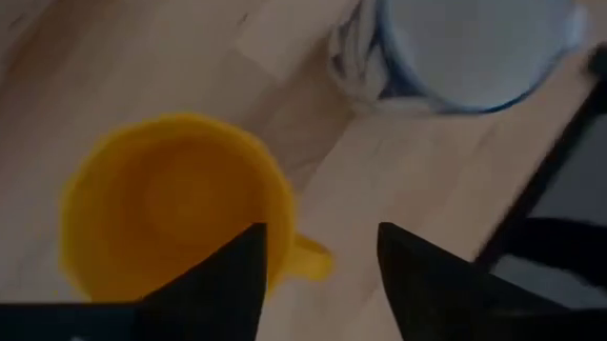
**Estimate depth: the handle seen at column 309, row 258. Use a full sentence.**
The estimated depth of the handle seen at column 309, row 258 from the camera is 15.5 centimeters.

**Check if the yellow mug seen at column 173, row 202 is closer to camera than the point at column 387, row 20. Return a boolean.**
False

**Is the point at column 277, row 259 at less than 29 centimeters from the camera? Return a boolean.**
True

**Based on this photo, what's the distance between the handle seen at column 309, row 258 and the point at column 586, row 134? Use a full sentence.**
A string stretched from the handle seen at column 309, row 258 to the point at column 586, row 134 would measure 28.1 centimeters.

